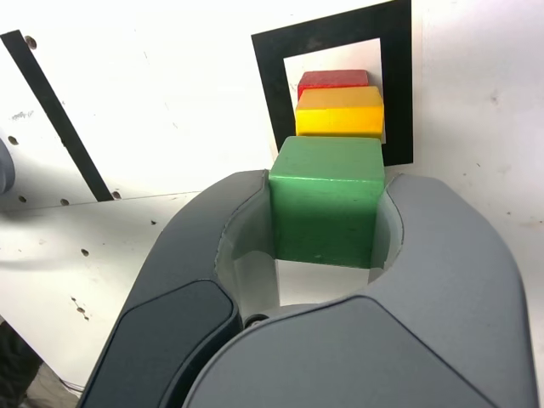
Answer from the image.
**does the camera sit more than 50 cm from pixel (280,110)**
No.

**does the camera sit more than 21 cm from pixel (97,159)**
Yes.

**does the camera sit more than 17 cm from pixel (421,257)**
No.

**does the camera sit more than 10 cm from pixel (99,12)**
Yes.

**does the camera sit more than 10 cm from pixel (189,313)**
No.

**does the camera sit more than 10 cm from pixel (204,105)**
Yes.

